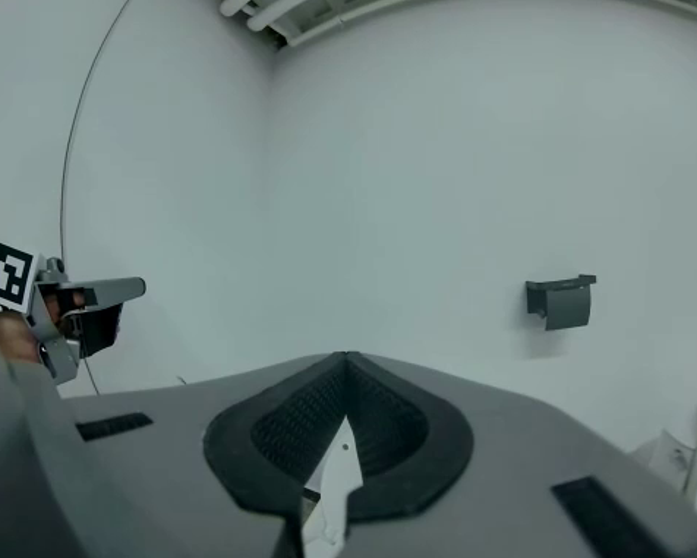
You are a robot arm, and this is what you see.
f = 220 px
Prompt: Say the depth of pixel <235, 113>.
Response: 83.7 cm

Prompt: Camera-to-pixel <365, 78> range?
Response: 77.0 cm

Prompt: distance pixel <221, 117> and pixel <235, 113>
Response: 9.7 cm

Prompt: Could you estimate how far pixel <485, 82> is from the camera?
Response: 56.8 cm

